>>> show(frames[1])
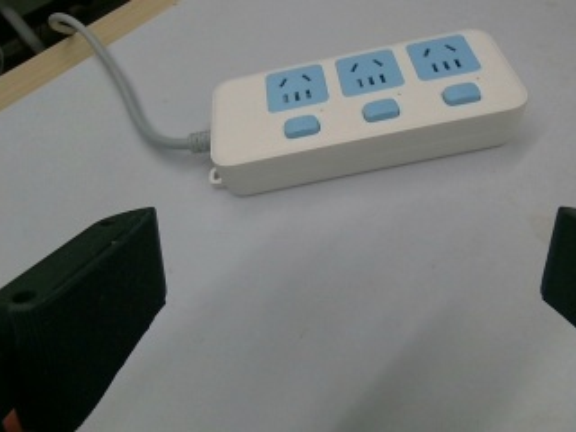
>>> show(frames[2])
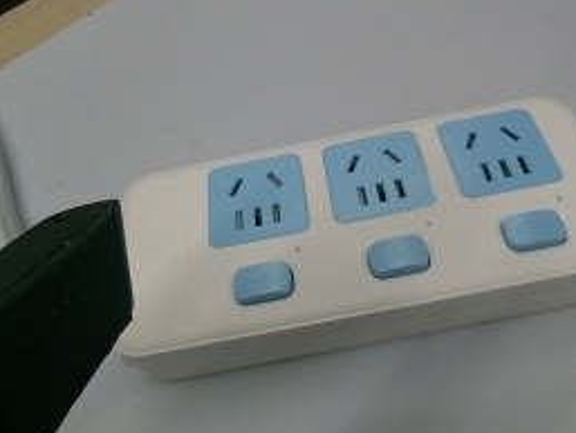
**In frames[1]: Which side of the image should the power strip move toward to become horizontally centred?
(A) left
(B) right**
A

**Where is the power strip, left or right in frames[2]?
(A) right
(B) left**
A

